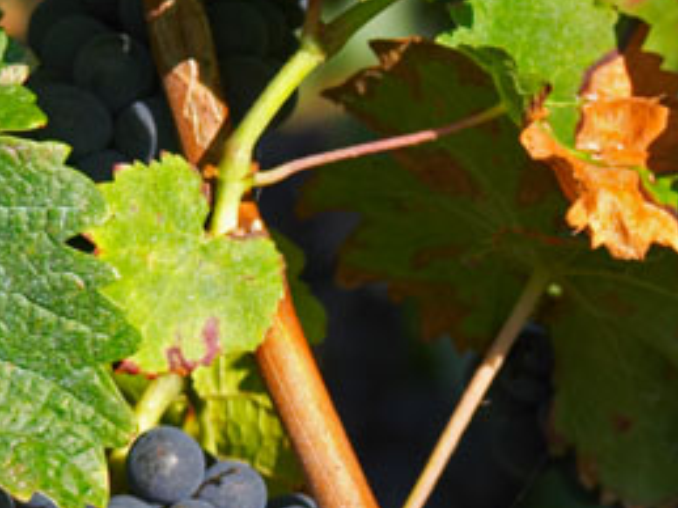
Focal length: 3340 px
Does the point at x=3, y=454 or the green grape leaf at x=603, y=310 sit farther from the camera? The green grape leaf at x=603, y=310.
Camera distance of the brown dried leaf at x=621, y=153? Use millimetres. About 629mm.
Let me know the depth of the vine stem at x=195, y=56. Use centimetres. I'd say 62.4cm.
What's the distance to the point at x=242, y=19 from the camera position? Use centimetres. The camera is 63.4cm from the point at x=242, y=19.
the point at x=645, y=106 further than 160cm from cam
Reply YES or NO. NO
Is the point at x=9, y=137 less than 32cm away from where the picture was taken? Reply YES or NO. NO
